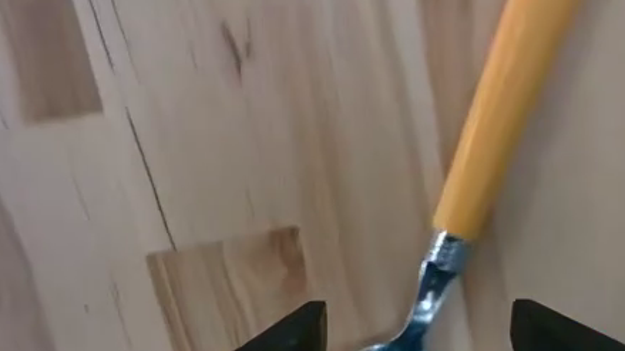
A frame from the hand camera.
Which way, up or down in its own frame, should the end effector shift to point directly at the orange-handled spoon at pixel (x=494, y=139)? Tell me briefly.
Go up.
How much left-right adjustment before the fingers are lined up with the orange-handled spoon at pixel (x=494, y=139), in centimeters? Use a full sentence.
The off-center distance of the orange-handled spoon at pixel (x=494, y=139) from the gripper centerline is 2.0 centimeters to the right.
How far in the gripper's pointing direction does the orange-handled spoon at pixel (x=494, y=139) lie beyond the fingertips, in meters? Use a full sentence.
The orange-handled spoon at pixel (x=494, y=139) lies ahead of the gripper tips, along the gripper axis, by 0.028 meters.
